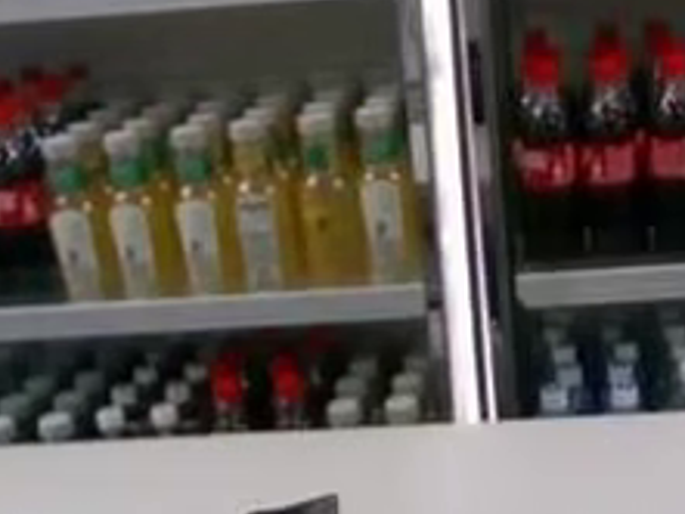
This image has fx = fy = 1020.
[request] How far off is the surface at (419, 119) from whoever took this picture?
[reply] 40.6 in
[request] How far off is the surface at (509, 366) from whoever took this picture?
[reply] 44.1 in
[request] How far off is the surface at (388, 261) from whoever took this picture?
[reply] 46.5 in
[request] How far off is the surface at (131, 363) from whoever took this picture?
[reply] 58.2 in
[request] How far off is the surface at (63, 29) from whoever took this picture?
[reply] 60.6 in
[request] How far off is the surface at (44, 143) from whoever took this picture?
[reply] 48.8 in
